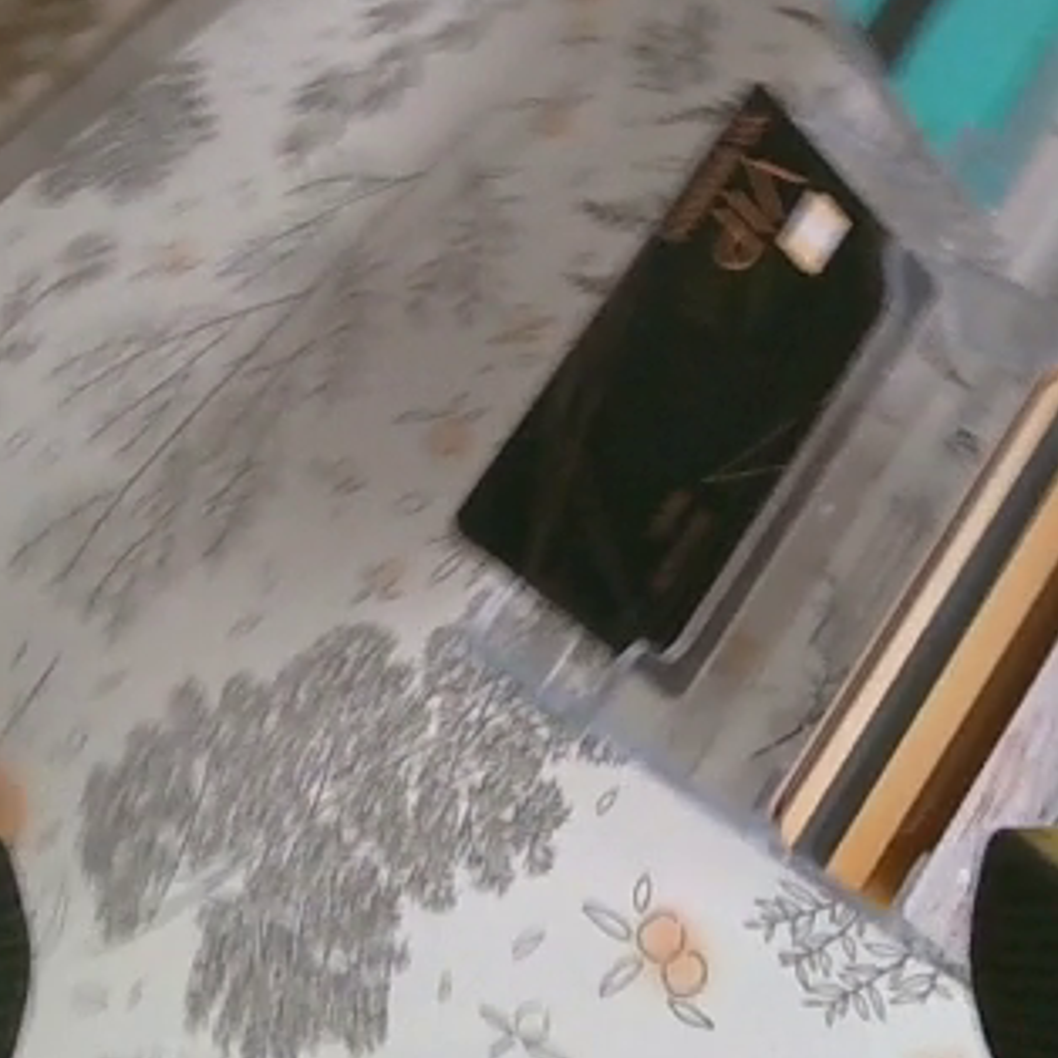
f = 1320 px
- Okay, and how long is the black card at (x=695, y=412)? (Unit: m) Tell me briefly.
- Taking its longest dimension, the black card at (x=695, y=412) measures about 0.083 m.
